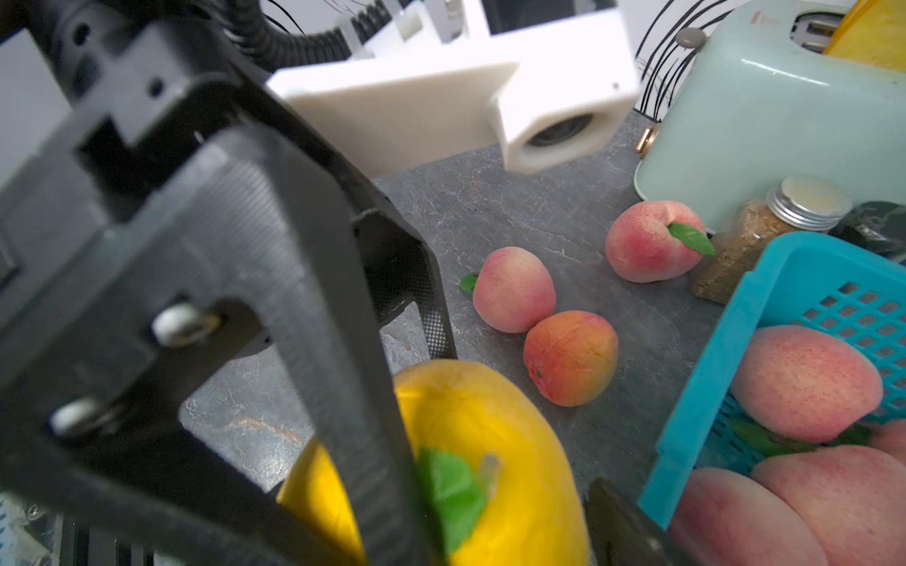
Q1. Could you work out the 3D offset from the gripper's fingertips to the orange peach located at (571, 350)? Three numbers please, in centimetres, along the camera axes: x right, y down, z forward.
A1. (9.3, -0.3, 13.7)

Q2. Express the location of the green leaf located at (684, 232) relative to the camera as a 3D vector in centimetres, with the axes being x right, y down, z forward.
A2. (21.4, -4.0, 28.0)

